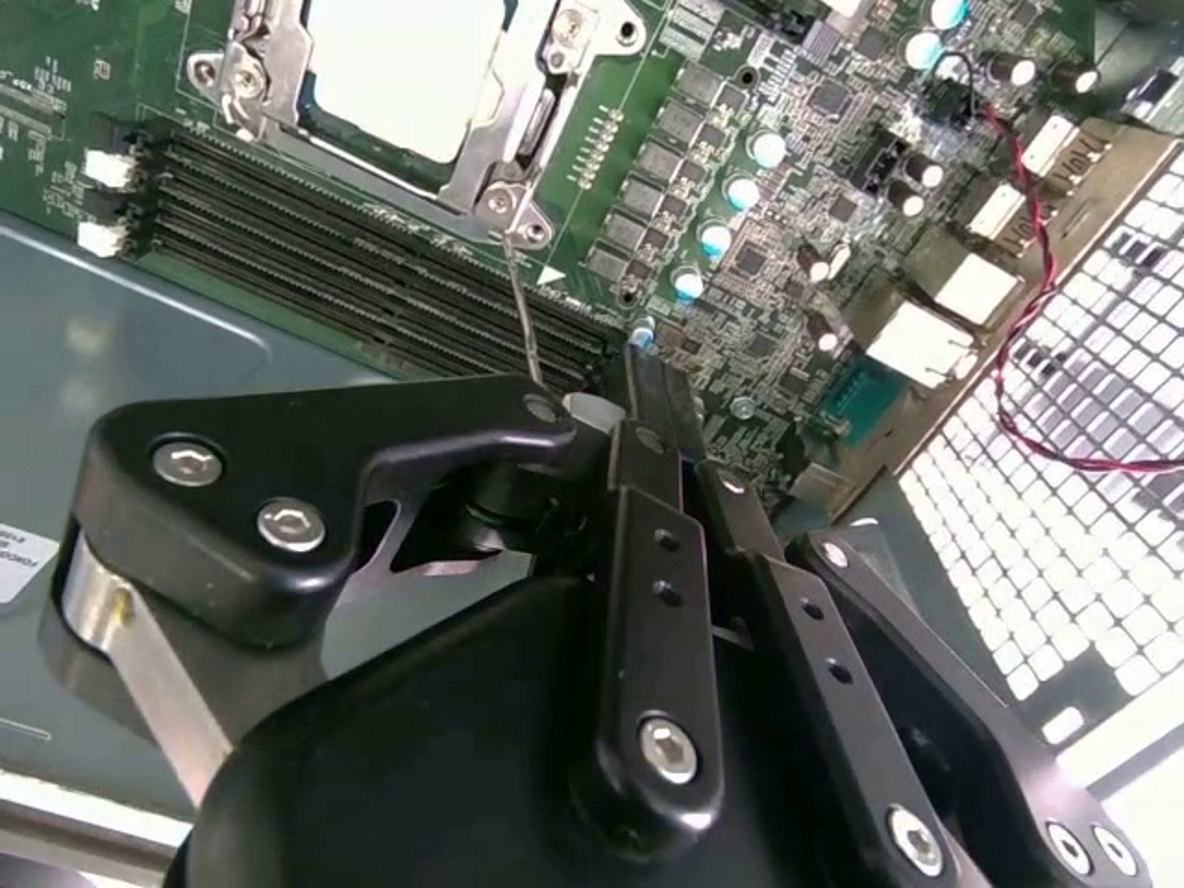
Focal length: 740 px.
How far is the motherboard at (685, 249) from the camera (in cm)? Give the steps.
Real span ≈ 25.0 cm
Edge pixels: (84, 249), (1027, 249)
Span in the image = 1027 − 84 = 943 px
Distance from the camera = focal length × real span ÷ span in the image = 740 × 25.0 ÷ 943 = 19.6 cm
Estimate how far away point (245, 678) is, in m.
0.068
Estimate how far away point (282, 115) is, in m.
0.187
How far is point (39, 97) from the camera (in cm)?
19.4
